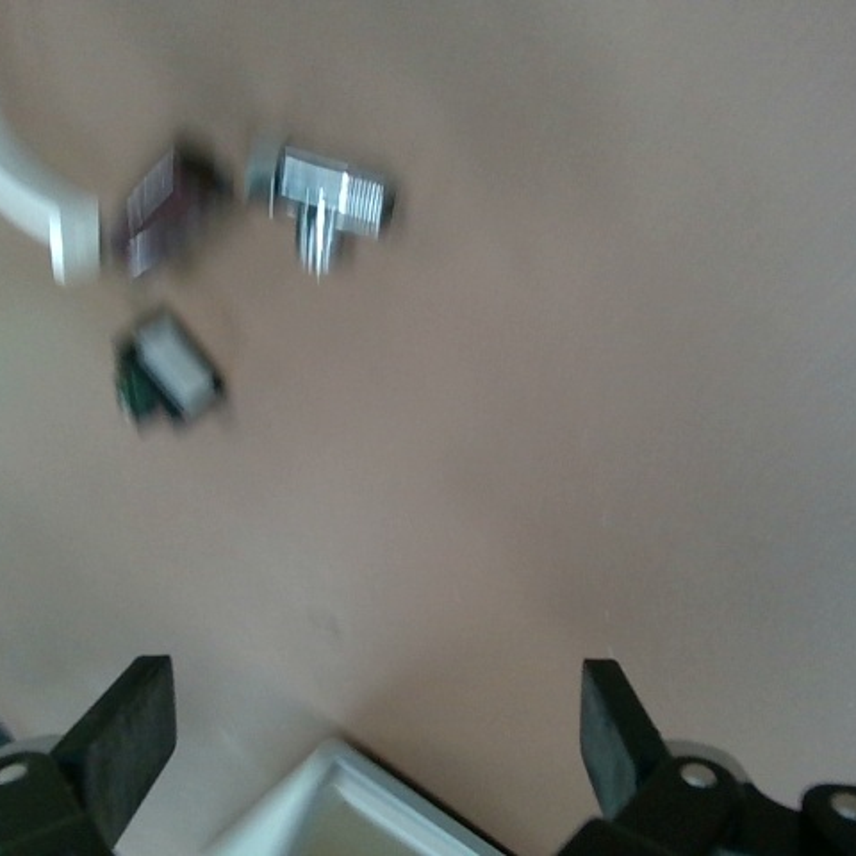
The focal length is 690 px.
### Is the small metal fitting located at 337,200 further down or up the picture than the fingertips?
up

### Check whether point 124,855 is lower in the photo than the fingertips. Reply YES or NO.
YES

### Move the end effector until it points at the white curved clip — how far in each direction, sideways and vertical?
left 7 in, then up 6 in

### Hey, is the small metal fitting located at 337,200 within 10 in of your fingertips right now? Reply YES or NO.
YES

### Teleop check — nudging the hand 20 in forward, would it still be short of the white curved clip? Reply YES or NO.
NO

